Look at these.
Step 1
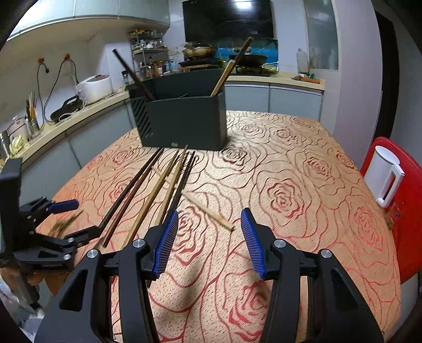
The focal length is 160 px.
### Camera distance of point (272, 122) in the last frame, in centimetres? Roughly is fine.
45

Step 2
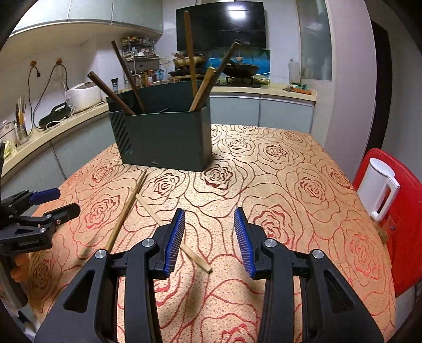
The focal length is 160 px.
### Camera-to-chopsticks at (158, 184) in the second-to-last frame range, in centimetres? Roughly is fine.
25

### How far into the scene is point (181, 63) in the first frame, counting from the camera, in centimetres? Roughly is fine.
112

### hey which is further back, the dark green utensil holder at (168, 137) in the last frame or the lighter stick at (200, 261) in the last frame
dark green utensil holder

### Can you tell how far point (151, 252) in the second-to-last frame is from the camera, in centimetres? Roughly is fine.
7

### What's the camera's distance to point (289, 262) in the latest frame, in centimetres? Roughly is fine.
6

